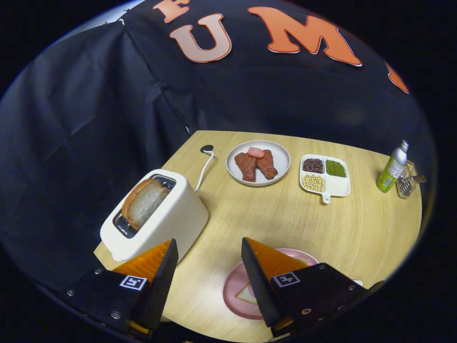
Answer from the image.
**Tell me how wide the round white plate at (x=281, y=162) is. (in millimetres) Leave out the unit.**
208

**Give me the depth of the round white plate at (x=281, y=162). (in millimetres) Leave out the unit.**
453

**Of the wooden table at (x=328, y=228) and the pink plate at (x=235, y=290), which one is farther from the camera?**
wooden table

